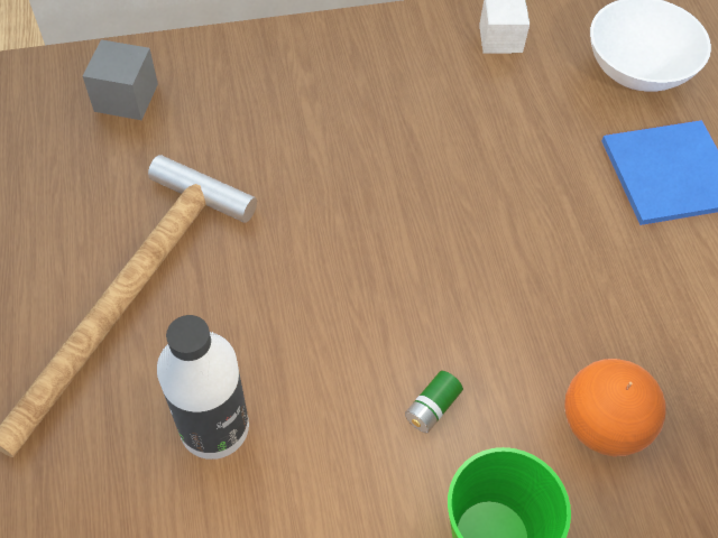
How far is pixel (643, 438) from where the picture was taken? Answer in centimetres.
Approx. 72.2 cm.
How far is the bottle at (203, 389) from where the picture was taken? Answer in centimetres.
Approx. 65.2 cm.
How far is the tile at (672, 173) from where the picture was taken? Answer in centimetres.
Approx. 92.1 cm.
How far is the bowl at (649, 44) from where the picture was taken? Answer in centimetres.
Approx. 102.2 cm.
